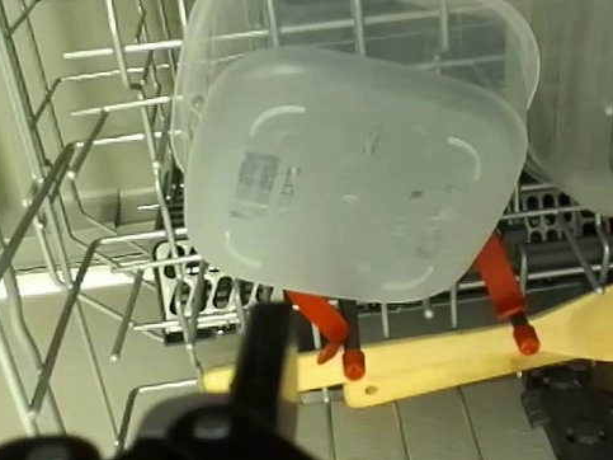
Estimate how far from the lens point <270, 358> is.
0.136m

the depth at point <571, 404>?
0.506m

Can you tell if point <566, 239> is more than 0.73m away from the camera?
no

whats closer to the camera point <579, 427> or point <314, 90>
point <314, 90>

